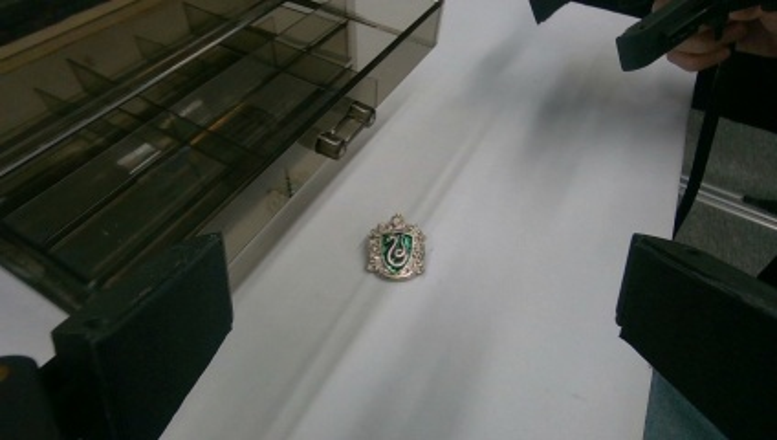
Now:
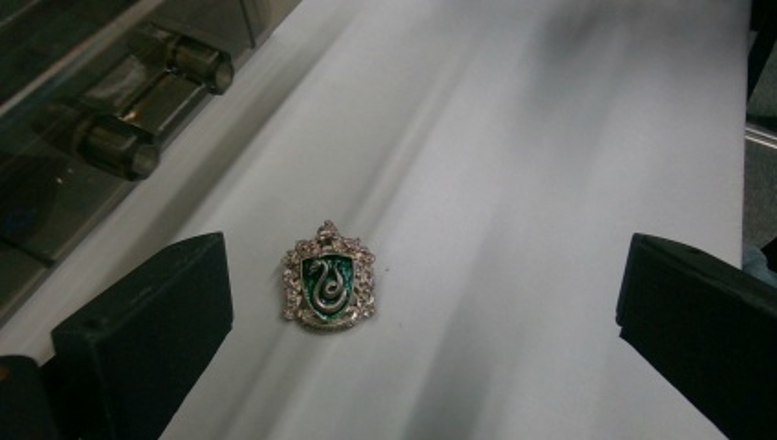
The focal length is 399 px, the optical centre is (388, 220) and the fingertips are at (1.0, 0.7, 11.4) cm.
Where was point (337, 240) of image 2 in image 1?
[403, 224]
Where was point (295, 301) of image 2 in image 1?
[375, 259]
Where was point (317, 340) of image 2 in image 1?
[387, 285]
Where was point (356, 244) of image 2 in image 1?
[414, 228]
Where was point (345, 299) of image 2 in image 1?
[406, 261]
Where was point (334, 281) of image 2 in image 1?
[400, 249]
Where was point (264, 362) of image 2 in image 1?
[352, 296]
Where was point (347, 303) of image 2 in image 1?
[407, 263]
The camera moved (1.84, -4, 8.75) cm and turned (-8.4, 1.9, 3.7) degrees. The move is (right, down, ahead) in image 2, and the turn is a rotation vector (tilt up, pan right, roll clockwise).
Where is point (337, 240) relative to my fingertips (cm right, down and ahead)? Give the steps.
Same point in image 1: (403, 224)
Lens distortion: small
Without the rotation = (403, 224) rotated by (8.4, -1.9, -3.7) degrees = (388, 165)
Shift in y = 165 − 240 = -75 px
Pixels from centre = 165 − 220 = -55 px
Depth = (focal length × move down − pixels from centre × move ahead) ÷ shift = (399 × (-4) − (-55) × 8.75) ÷ (-75) = (-1596 − (-481.25)) ÷ (-75) = -1114.75 ÷ (-75) = 14.9 cm
Right of the camera = (x − centre x) × depth ÷ focal length = (337 − 388) × 14.9 ÷ 399 = -1.9 cm
Down from the camera = (y − centre y) × depth ÷ focal length = (240 − 220) × 14.9 ÷ 399 = 0.7 cm
Offset = (right, down, depth) − fingertips = (-1.9, 0.7, 14.9) − (1.0, 0.7, 11.4) = (-2.9, 0.0, 3.5) cm
Is that point where the fingertips would close? no
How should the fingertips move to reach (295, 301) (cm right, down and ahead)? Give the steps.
Same point in image 1: (375, 259)
Lens distortion: small
Without the rotation = (375, 259) rotated by (8.4, -1.9, -3.7) degrees = (362, 202)
Shift in y = 202 − 301 = -99 px
Pixels from centre = 202 − 220 = -18 px
Depth = (focal length × move down − pixels from centre × move ahead) ÷ shift = (399 × (-4) − (-18) × 8.75) ÷ (-99) = (-1596 − (-157.5)) ÷ (-99) = -1438.5 ÷ (-99) = 14.5 cm
Right of the camera = (x − centre x) × depth ÷ focal length = (295 − 388) × 14.5 ÷ 399 = -3.4 cm
Down from the camera = (y − centre y) × depth ÷ focal length = (301 − 220) × 14.5 ÷ 399 = 2.9 cm
Offset = (right, down, depth) − fingertips = (-3.4, 2.9, 14.5) − (1.0, 0.7, 11.4) = (-4.4, 2.2, 3.1) cm
Is that point where the fingertips would close? no
